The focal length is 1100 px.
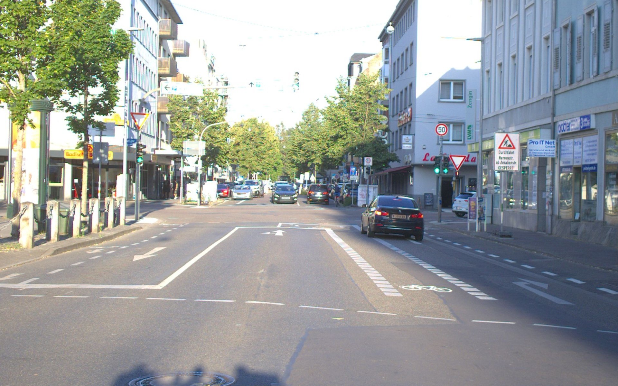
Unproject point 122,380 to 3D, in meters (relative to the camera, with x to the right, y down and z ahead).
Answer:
(-1.40, 1.44, 8.36)

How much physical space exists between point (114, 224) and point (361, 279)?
19718mm

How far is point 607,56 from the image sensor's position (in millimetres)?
32668

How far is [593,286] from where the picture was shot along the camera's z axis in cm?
1931

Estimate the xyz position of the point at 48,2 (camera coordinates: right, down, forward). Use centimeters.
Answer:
(-662, -473, 2818)

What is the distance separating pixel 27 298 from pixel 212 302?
2.64 m

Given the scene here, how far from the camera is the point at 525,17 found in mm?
45075

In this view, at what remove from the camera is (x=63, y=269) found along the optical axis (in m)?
19.8

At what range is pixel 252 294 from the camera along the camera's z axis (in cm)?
1485

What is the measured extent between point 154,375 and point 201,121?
7076 centimetres

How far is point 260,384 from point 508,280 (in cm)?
1222

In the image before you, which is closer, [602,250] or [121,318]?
[121,318]

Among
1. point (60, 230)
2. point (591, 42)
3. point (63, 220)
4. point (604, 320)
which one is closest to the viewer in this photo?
point (604, 320)

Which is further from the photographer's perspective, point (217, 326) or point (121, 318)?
point (121, 318)

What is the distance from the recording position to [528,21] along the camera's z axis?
44.6m

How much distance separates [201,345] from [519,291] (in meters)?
8.51

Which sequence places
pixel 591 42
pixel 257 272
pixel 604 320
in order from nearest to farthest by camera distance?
pixel 604 320 → pixel 257 272 → pixel 591 42

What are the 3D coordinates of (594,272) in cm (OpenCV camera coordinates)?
(585, 169, 2248)

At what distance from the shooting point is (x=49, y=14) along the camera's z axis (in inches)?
1117

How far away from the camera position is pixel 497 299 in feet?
52.3

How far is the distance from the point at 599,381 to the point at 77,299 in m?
7.79

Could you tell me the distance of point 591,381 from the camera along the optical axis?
8.88m

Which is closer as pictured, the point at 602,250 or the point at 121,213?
the point at 602,250
